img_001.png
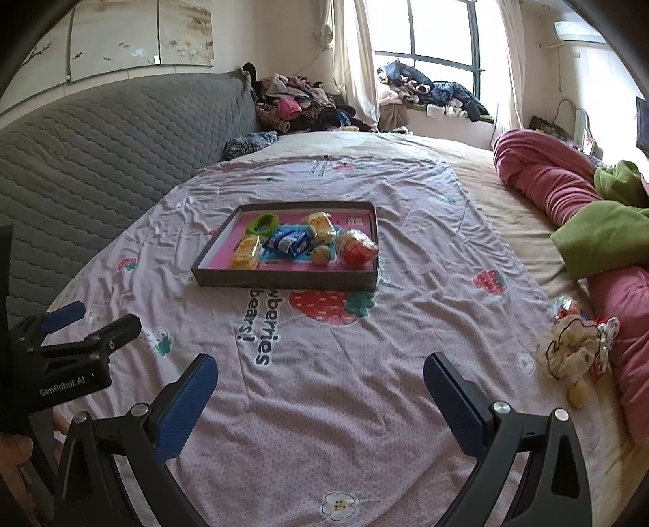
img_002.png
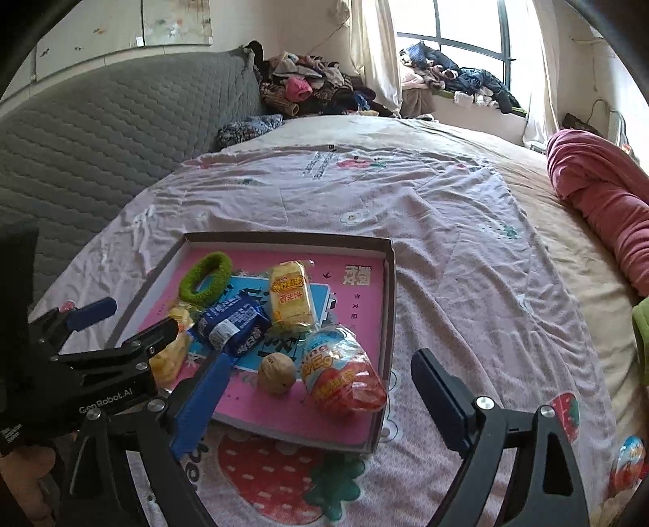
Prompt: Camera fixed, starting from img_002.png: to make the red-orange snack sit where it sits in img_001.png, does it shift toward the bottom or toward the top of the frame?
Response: toward the top

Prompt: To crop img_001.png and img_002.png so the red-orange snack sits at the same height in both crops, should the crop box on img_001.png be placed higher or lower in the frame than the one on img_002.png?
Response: higher

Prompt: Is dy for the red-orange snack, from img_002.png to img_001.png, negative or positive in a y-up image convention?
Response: positive

